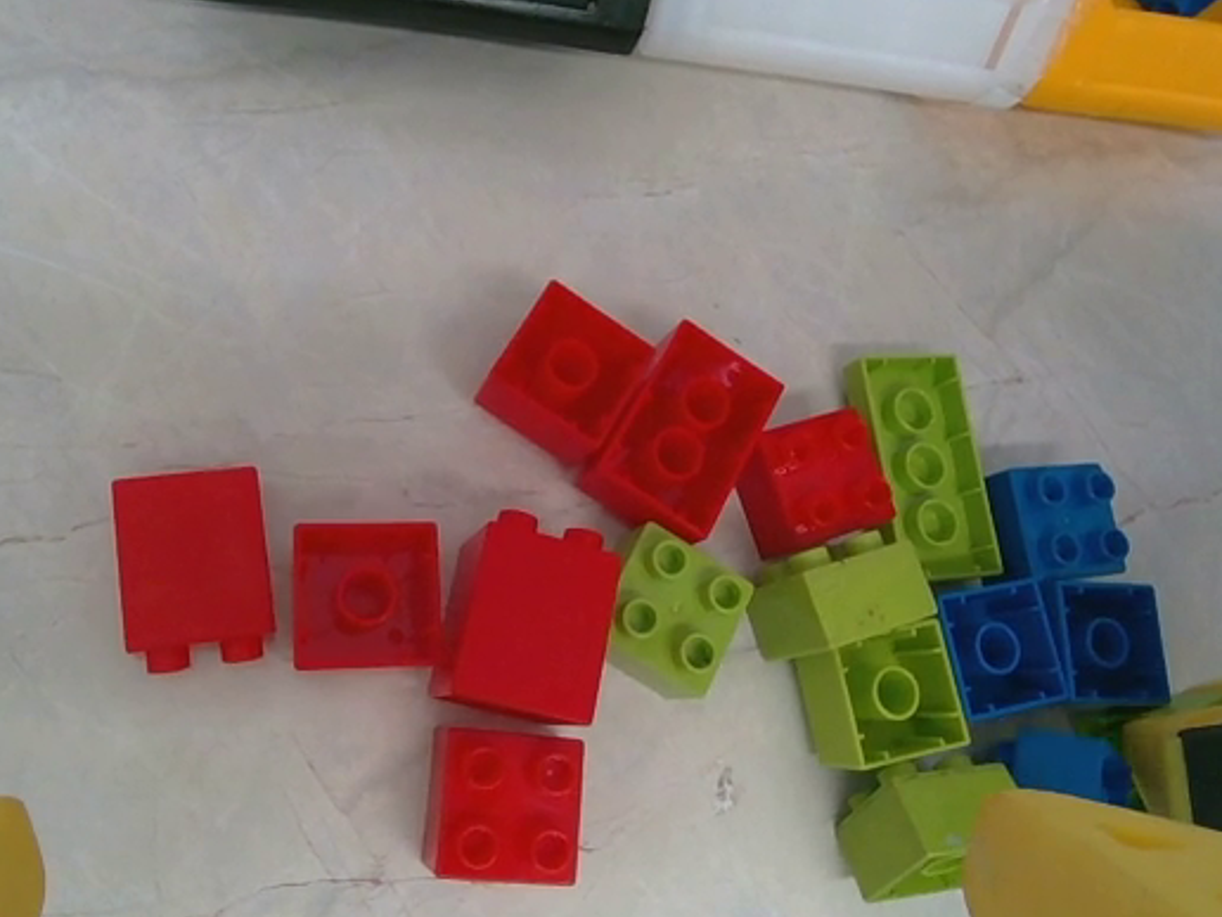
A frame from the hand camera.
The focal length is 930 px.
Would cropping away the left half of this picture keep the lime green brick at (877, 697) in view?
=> yes
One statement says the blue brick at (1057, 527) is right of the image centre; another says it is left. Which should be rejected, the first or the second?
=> the second
